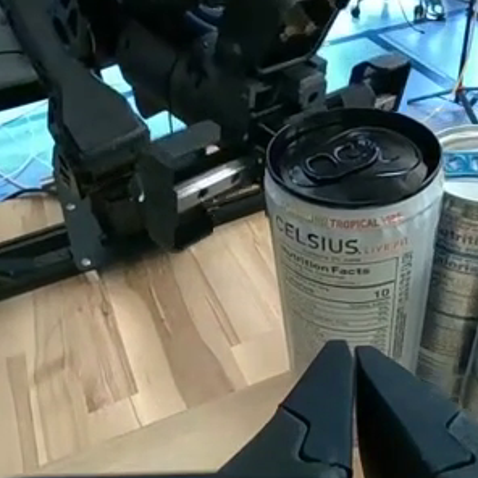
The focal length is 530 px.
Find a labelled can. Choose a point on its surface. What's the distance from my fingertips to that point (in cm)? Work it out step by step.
Where the fingertips would meet: pixel (365, 362), depth ≈ 10.9 cm
Labelled can: pixel (352, 175), depth ≈ 15.7 cm
Forward = object depth − fingertip depth = 15.7 − 10.9 = 4.8 cm
Right of the fingertips ≈ 0.1 cm
Down from the fingertips ≈ -4.8 cm
Straight-line distance = √(forward² + right² + down²) = √(4.8² + 0.1² + (-4.8)²) = 6.8 cm
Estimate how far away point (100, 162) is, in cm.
48.9
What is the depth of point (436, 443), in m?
0.07
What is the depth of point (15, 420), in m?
0.45
